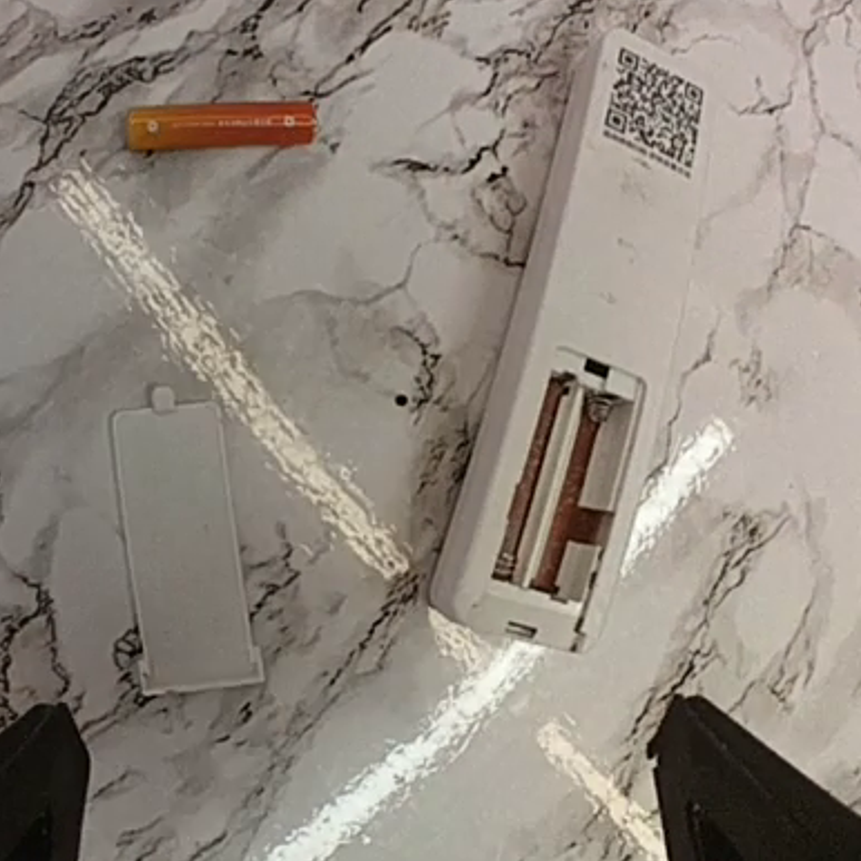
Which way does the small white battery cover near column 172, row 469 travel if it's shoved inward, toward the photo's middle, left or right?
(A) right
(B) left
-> A
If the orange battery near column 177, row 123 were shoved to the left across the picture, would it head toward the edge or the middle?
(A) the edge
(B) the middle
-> A
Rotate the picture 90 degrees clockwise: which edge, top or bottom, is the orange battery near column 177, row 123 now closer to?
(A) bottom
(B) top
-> B
